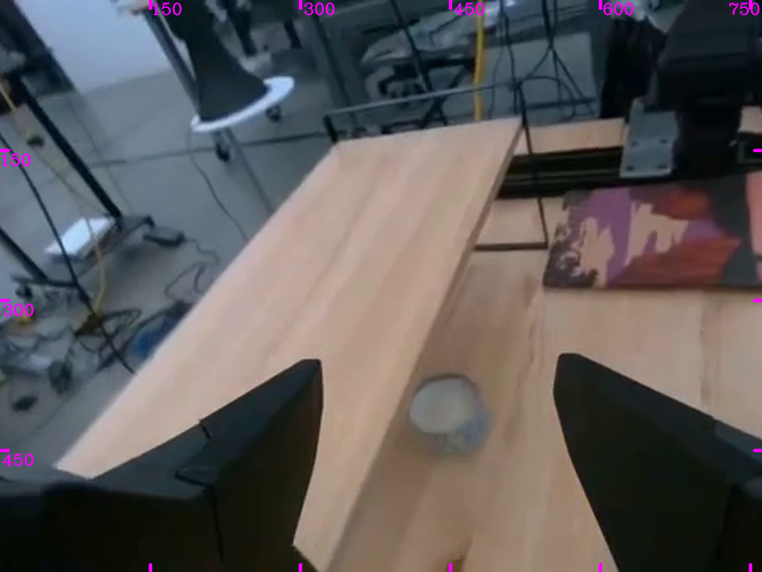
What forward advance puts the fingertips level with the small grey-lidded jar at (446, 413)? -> It's 23.0 centimeters.
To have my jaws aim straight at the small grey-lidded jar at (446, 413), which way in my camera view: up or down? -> It's down.
